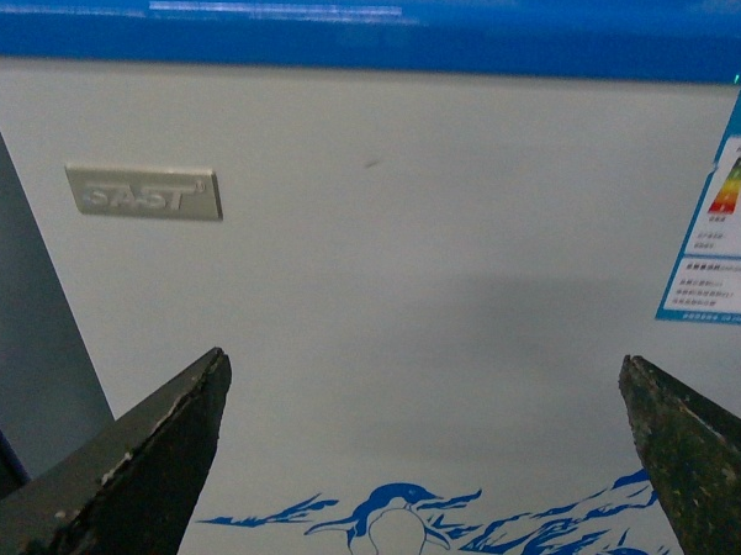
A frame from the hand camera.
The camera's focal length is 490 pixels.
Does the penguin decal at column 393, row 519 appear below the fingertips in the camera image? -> yes
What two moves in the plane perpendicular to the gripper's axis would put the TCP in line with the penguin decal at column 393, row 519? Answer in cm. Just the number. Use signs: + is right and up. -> 0.1, -25.9
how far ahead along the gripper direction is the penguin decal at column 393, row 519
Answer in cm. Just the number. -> 13.2
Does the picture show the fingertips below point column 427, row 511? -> no
